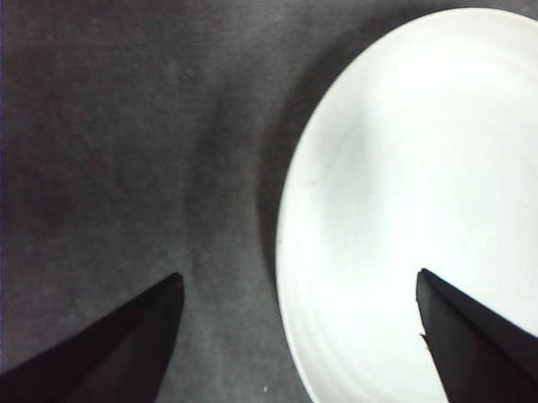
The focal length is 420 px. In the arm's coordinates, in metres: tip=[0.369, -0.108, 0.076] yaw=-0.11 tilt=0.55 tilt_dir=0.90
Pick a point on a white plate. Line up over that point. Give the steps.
White plate: at (440, 159)
Spot straight below the gripper: (276, 271)
Error right in the picture: about 0.085 m
Error up in the picture: about 0.049 m
Picture right, in the arm's axes = (cos(yaw), sin(yaw)) = (cos(-0.11), sin(-0.11)) = (0.994, -0.110)
Picture up, in the arm's axes = (-sin(yaw), cos(yaw)) = (0.110, 0.994)
Move = error right * picture right + error up * picture up = 0.085 * (0.994, -0.110) + 0.049 * (0.110, 0.994) = (0.090, 0.039) m
New position = tip + move = (0.369, -0.108) + (0.090, 0.039) = (0.459, -0.069) m
Distance to move = sqrt(0.090^2 + 0.039^2) = 0.098 m
Lined up to begin with (within 0.02 m)? 0.098 >= 0.02, so no
